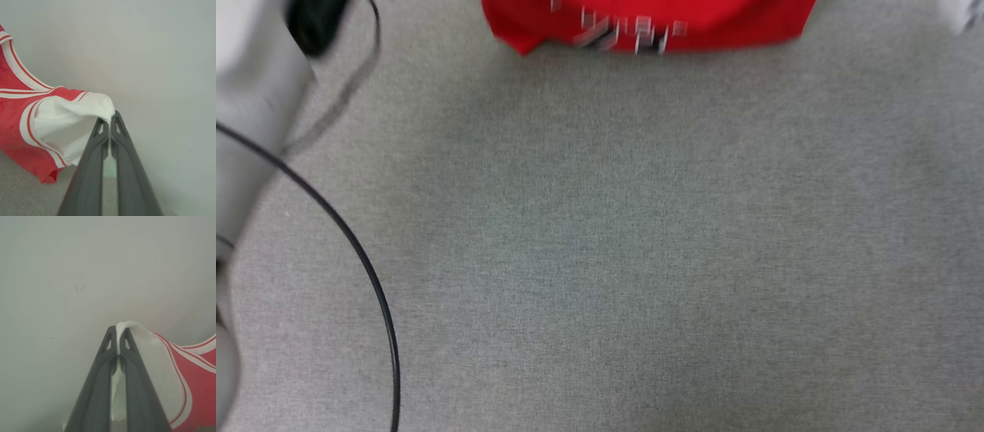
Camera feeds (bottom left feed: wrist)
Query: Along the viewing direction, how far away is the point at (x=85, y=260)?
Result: Looks like 30.9 centimetres.
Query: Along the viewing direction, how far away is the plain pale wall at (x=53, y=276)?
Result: Looks like 31.4 centimetres.
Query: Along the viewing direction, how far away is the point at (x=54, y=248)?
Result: Looks like 29.1 centimetres.
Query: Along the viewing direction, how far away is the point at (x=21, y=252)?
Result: Looks like 28.7 centimetres.
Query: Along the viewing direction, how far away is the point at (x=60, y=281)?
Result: Looks like 32.0 centimetres.
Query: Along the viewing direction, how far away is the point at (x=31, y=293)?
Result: Looks like 32.2 centimetres.
